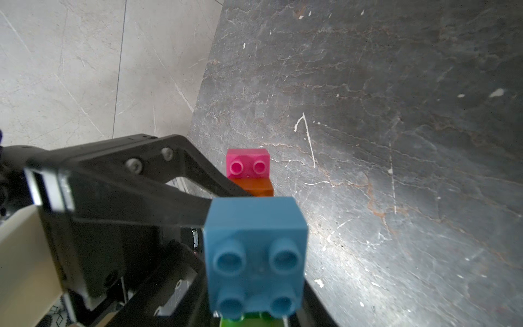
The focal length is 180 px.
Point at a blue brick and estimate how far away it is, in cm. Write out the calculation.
Pixel: (255, 229)
Edges: (205, 258), (305, 257)
Apparent span = √((305 − 205)² + (258 − 257)²) = 100 px
Physical span ≈ 3.3 cm
Depth = focal length × physical span / apparent span = 180 × 3.3 / 100 = 5.9 cm
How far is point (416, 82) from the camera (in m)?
0.16
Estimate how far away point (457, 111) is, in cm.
13.9
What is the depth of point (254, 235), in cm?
5.9
